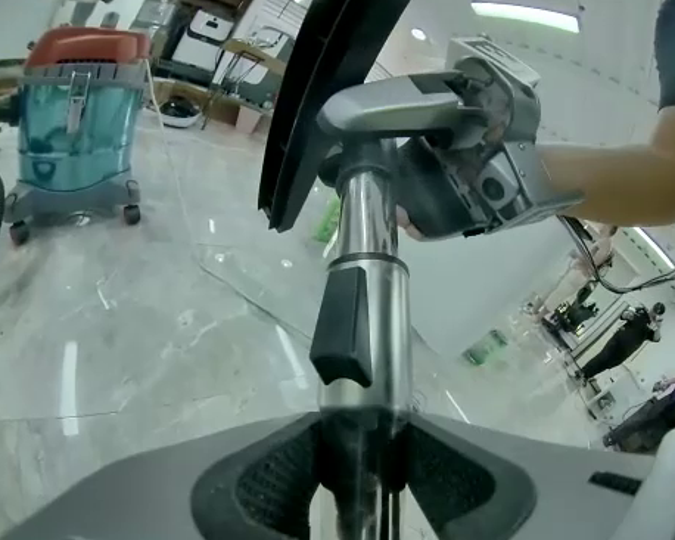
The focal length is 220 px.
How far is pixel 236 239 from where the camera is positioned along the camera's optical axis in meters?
0.631

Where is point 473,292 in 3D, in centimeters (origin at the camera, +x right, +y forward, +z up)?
(42.5, 62.0, -6.2)

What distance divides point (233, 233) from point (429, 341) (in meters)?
0.719

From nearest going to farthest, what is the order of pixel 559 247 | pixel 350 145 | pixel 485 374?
pixel 350 145, pixel 559 247, pixel 485 374

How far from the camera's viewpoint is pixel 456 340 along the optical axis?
0.647 m

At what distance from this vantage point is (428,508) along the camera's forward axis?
63 millimetres

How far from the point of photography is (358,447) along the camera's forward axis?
83 millimetres

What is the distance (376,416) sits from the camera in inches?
3.39

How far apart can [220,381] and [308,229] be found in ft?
2.349

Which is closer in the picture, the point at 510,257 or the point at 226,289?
the point at 226,289

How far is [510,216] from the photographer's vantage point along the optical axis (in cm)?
13.3

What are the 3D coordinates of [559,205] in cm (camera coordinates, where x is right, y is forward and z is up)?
(14.7, 11.0, 5.1)

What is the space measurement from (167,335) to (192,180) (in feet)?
2.348

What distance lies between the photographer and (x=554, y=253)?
0.468m

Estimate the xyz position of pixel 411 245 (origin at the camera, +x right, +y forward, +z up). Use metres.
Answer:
(0.265, 0.778, 0.092)

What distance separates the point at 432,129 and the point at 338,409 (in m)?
0.170

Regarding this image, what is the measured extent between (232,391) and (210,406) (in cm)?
4.2

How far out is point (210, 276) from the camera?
1.553ft

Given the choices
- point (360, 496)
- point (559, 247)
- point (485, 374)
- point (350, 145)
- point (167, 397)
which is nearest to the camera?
point (360, 496)

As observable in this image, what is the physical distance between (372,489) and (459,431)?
5.2 centimetres

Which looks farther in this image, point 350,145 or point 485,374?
point 485,374

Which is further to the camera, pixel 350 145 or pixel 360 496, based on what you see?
pixel 350 145

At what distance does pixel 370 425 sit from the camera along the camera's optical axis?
0.280ft
